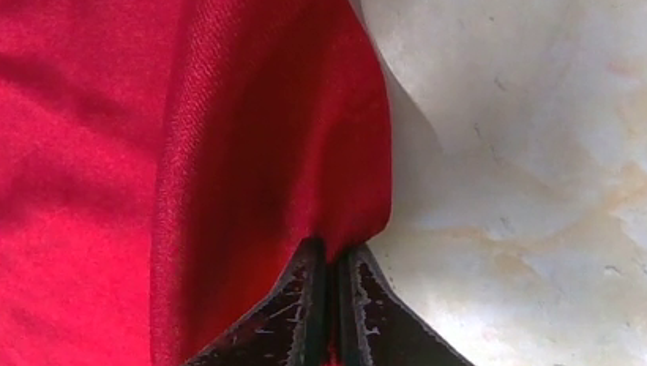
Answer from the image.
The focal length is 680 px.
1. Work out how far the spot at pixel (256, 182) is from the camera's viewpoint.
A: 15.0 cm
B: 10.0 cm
A
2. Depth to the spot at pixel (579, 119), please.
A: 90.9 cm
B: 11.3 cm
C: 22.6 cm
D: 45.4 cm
B
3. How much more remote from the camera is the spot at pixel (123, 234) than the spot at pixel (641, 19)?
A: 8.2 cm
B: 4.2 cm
A
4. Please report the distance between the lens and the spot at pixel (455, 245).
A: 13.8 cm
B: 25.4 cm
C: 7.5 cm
A
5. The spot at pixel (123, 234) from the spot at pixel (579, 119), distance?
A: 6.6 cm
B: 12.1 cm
B
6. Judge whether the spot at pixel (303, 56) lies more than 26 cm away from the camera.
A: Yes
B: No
B
